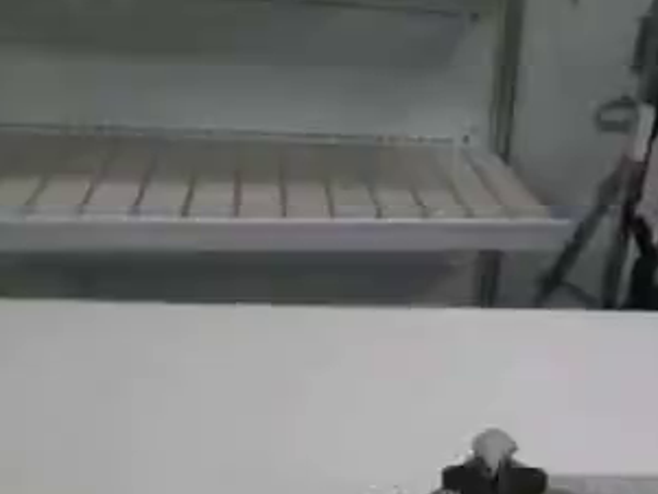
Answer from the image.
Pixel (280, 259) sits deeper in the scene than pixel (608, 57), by 0.36m.
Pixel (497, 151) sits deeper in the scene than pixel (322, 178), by 0.16m.
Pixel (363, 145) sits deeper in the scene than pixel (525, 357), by 0.72m.
